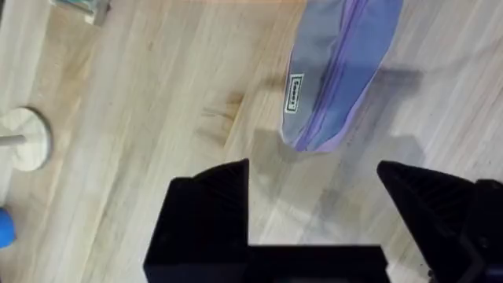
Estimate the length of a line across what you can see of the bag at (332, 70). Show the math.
Real size: about 8.1 cm
Endpoints: (290, 58), (371, 81)
Size in pixels = sqrt((371 - 290)^2 + (81 - 58)^2) = 84 px
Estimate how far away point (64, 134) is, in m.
0.436
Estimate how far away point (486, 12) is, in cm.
28.6
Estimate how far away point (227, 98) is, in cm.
36.5
